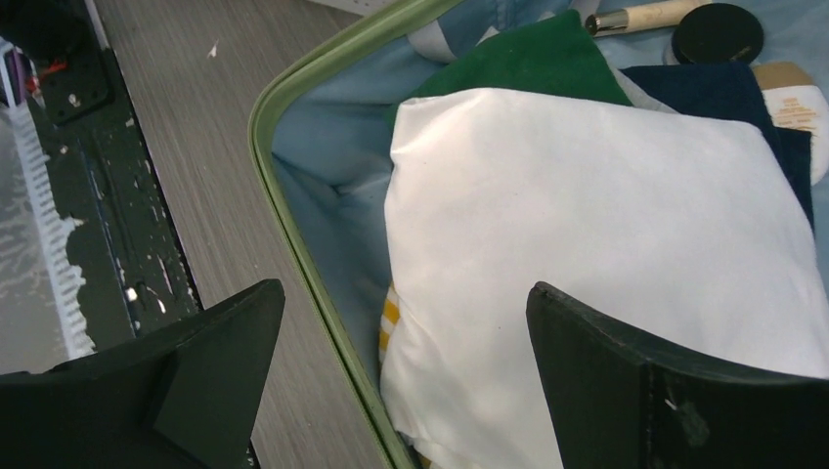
Would the white garment near 620,202 be on the right or left hand side of a person facing the camera head-on?

left

To centre the black round lid in a zoomed-in view, which direction should the image itself be dragged, right or left?

left

Which side of centre would the black round lid appear on in a copy of this photo wrongly mirrored left-to-right twice, left or right?

right

